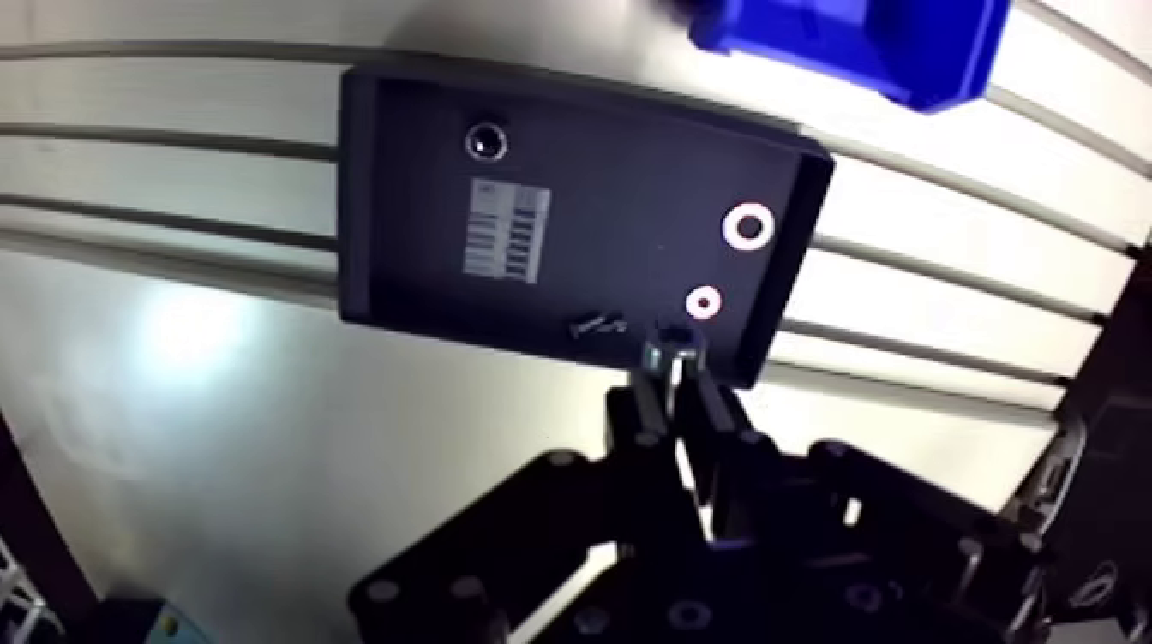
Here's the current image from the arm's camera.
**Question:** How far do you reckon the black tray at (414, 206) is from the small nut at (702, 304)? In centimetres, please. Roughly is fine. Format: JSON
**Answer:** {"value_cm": 15}

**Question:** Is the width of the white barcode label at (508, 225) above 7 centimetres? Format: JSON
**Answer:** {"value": false}

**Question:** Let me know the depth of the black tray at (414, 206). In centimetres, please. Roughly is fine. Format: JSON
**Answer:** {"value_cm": 30}

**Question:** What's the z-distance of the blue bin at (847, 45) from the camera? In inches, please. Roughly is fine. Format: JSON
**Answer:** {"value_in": 9}

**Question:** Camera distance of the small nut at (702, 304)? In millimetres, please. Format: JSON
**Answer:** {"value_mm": 321}

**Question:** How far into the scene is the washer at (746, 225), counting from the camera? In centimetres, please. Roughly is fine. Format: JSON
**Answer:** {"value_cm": 30}

